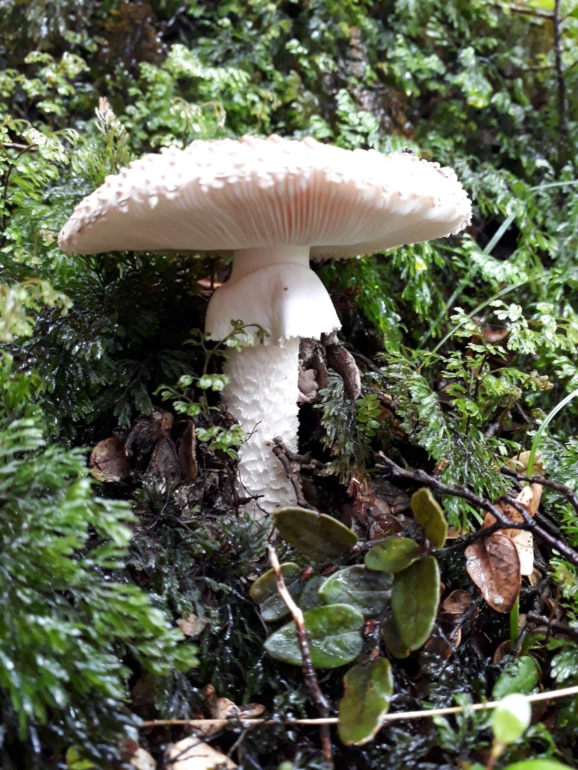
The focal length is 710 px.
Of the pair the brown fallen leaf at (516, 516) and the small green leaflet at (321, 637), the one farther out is the brown fallen leaf.
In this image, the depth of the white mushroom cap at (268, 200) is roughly 169 millimetres.
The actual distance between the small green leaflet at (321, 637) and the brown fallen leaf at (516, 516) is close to 63 millimetres.
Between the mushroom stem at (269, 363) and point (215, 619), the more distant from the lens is the mushroom stem at (269, 363).
